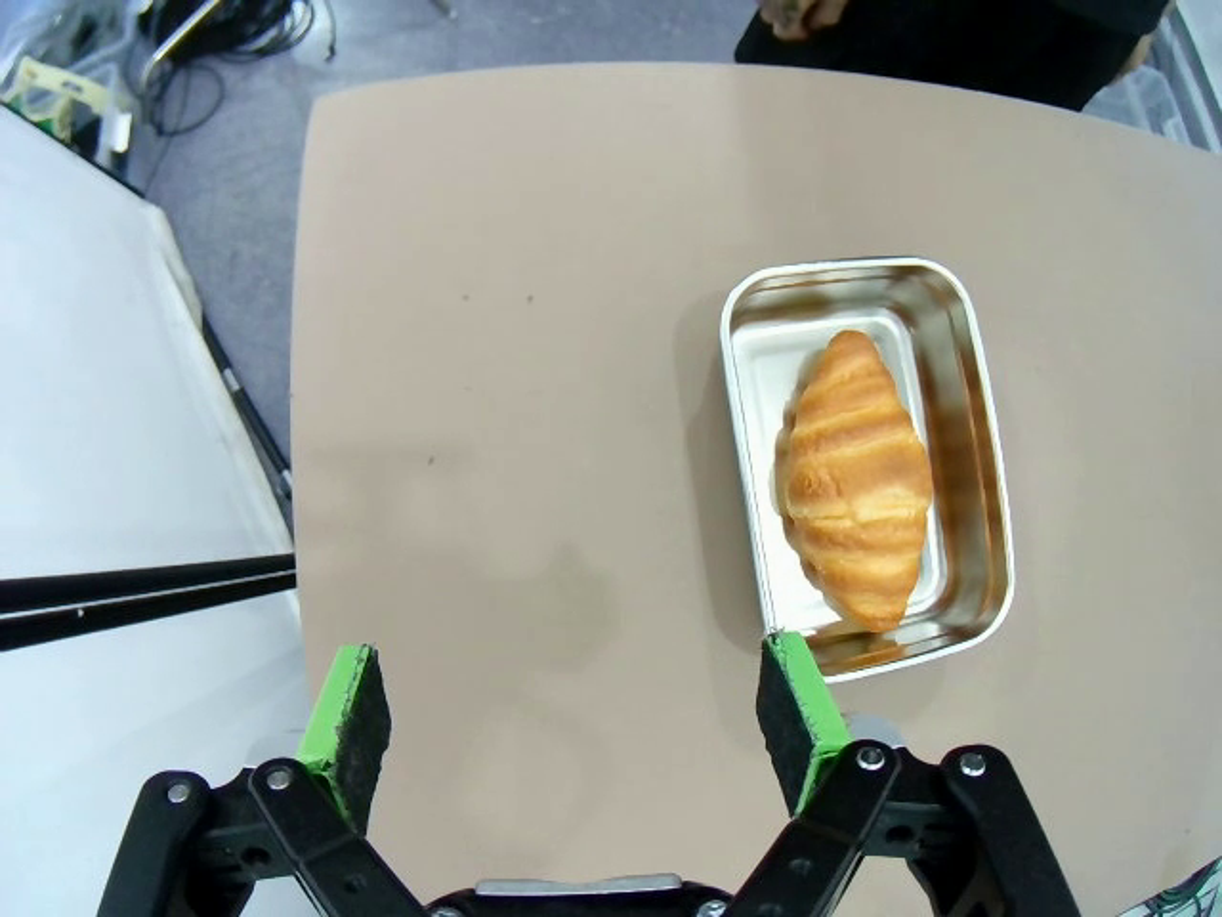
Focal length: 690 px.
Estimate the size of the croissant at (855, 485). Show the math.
True span ≈ 12.5 cm
Edges: (835, 609), (878, 354)
Apparent span = √((878 - 835)² + (609 - 354)²) = 259 px
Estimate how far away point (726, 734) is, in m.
0.341
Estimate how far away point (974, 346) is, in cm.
27.9
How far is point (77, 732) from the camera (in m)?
0.488
